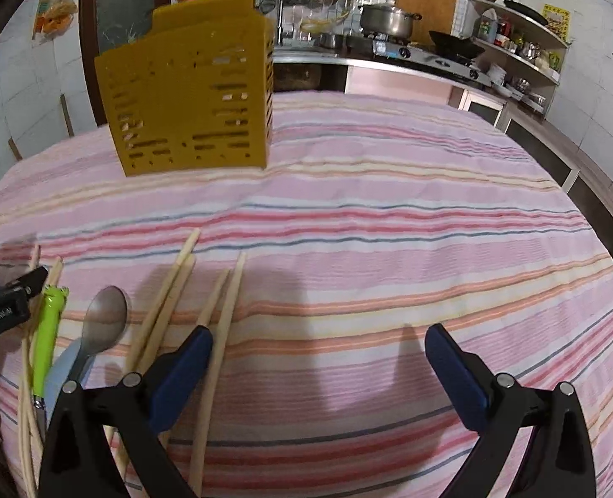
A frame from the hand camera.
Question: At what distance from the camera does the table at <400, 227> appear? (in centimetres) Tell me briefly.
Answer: 16.6cm or so.

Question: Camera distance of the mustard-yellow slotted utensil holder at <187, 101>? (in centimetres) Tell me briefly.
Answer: Somewhere near 16.3cm.

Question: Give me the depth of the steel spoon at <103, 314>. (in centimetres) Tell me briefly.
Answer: Depth: 11.2cm.

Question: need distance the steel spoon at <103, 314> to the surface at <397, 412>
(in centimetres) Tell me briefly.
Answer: 16.4cm or so.

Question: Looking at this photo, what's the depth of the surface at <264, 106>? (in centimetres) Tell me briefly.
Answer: 17.6cm from the camera.

